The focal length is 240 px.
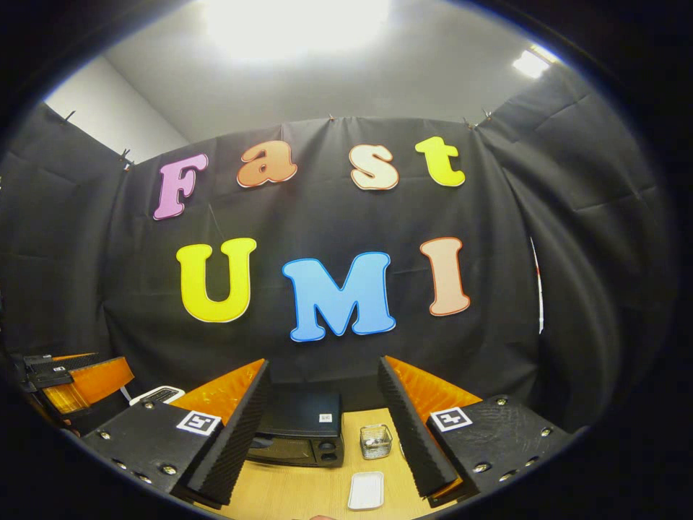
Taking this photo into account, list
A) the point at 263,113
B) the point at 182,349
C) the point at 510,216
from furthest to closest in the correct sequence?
1. the point at 263,113
2. the point at 510,216
3. the point at 182,349

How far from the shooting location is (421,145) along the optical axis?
0.83 metres

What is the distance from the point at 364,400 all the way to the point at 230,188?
98.1 centimetres

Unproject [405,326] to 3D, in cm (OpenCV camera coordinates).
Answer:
(19.5, 24.0, 70.6)

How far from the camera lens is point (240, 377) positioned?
4.37 inches

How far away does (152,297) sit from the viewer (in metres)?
0.62

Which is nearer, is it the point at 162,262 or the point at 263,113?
the point at 162,262

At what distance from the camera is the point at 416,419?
0.07m

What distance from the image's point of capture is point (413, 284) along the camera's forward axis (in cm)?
73.1

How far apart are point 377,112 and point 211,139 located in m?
1.60

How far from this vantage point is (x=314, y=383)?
0.65 m

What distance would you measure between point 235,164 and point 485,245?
1.02 m

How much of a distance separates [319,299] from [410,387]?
0.61 meters

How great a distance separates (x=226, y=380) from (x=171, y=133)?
2.43m

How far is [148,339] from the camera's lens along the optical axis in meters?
0.57

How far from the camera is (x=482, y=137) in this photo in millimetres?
813

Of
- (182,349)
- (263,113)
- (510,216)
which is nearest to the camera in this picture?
(182,349)

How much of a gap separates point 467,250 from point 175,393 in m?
1.17

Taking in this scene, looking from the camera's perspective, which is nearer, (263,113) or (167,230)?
(167,230)

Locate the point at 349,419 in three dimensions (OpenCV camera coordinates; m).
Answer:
(0.027, 0.605, 0.605)

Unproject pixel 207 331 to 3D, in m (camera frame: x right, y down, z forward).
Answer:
(-0.460, 0.272, 0.639)

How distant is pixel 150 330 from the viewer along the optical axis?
58.4 cm

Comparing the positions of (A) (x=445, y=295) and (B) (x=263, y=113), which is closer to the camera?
(A) (x=445, y=295)
